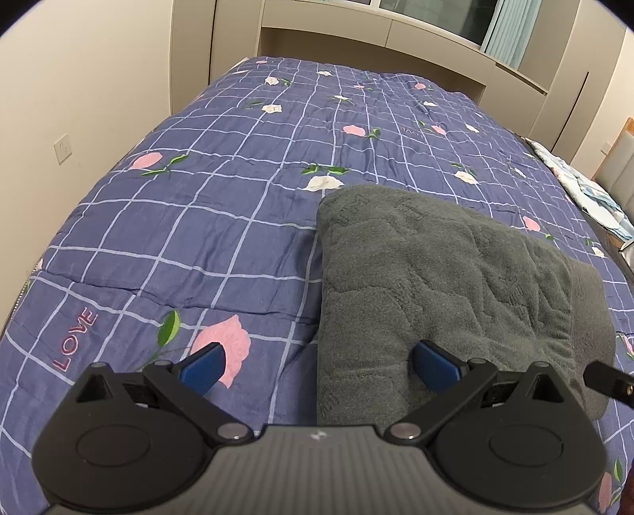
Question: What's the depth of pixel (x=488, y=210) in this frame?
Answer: 39.5 centimetres or so.

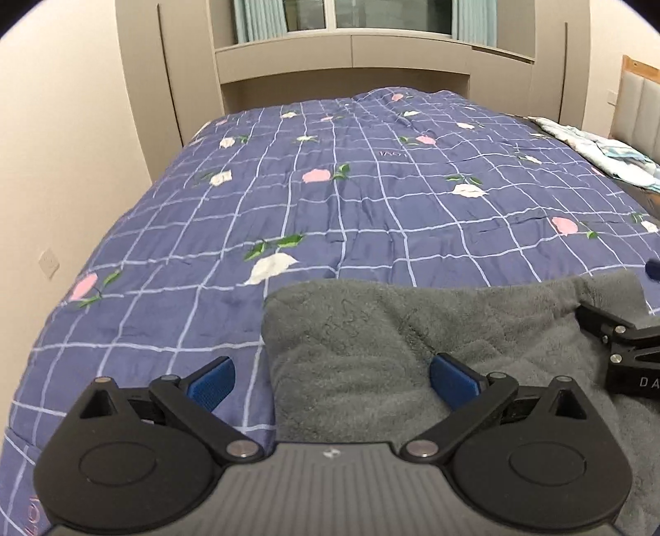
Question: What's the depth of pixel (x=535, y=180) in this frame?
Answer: 39.1 centimetres or so.

